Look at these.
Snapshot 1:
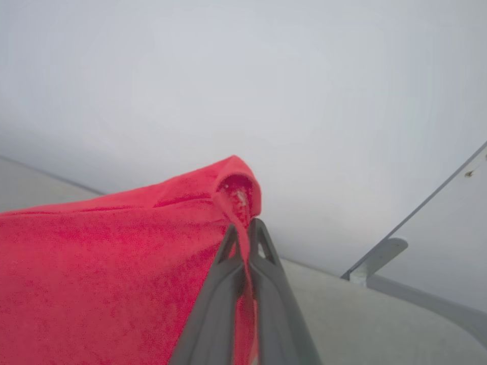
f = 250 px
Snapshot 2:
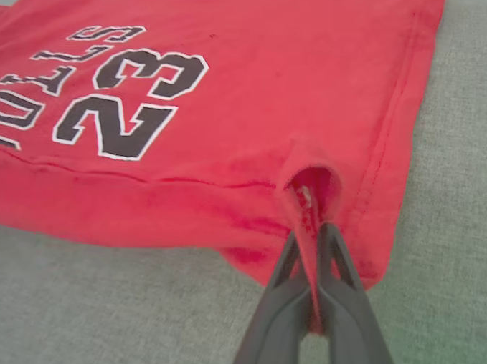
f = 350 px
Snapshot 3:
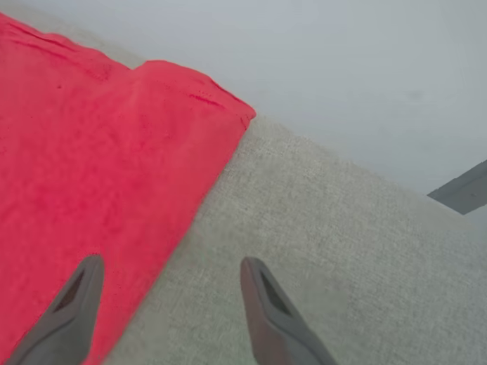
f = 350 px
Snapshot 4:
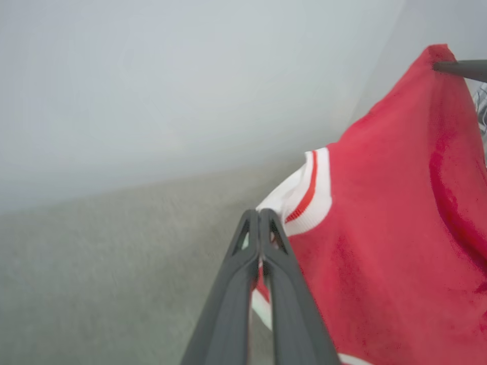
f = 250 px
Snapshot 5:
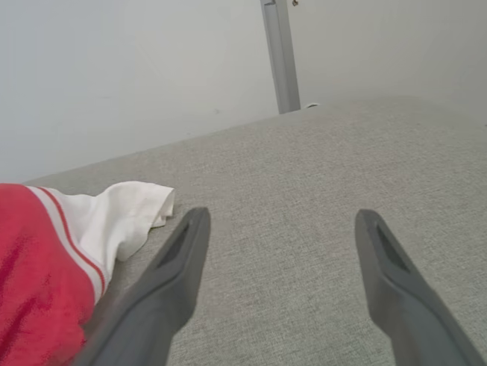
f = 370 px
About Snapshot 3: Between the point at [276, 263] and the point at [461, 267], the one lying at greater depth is the point at [461, 267].
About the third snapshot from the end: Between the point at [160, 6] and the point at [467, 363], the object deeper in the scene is the point at [160, 6].
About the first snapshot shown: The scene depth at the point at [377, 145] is 0.30 metres.
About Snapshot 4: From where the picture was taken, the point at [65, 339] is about 0.20 metres away.
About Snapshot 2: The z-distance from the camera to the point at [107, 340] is 0.19 metres.
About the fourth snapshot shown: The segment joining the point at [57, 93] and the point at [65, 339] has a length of 0.27 metres.
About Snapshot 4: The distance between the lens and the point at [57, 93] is 0.31 metres.
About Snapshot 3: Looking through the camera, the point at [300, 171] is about 0.25 metres away.
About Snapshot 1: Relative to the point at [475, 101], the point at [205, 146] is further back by 0.11 metres.
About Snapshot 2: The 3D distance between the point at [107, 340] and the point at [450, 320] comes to 0.16 metres.
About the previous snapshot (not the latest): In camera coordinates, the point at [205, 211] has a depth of 0.32 metres.
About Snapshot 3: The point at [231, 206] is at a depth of 0.23 metres.
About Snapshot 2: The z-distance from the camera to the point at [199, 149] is 0.21 metres.
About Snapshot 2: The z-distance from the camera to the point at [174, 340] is 0.17 metres.
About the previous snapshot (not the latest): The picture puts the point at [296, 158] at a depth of 0.58 metres.
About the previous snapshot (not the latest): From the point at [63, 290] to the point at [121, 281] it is 0.05 metres.
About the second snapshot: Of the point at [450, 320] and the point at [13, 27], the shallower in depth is the point at [450, 320].
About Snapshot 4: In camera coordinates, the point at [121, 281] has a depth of 0.24 metres.
